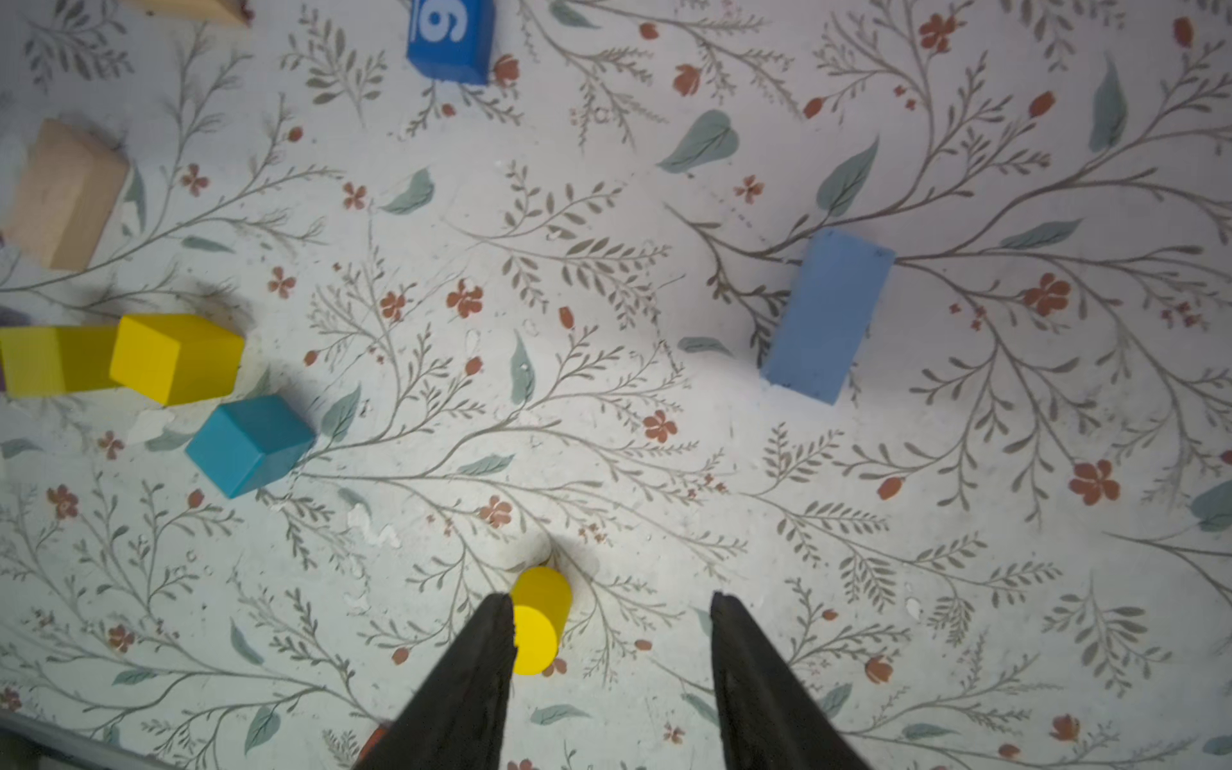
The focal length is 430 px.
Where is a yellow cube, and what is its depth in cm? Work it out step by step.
Location: (177, 357)
Opposite edges: (165, 405), (186, 314)
Span in the image = √((186 − 165)² + (405 − 314)²) = 93 px
Actual span ≈ 4.2 cm
Distance from the camera = focal length × actual span ÷ span in the image = 430 × 4.2 ÷ 93 = 19.4 cm
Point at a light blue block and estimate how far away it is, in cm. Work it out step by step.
Location: (844, 268)
Opposite edges: (790, 300), (866, 330)
Span in the image = √((866 − 790)² + (330 − 300)²) = 82 px
Actual span ≈ 3.1 cm
Distance from the camera = focal length × actual span ÷ span in the image = 430 × 3.1 ÷ 82 = 16.3 cm
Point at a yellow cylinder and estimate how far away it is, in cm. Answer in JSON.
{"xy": [541, 591], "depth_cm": 19.1}
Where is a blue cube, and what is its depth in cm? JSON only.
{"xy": [254, 437], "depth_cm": 18.9}
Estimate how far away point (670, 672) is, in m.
0.207
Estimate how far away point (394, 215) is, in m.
0.199
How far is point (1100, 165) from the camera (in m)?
0.166
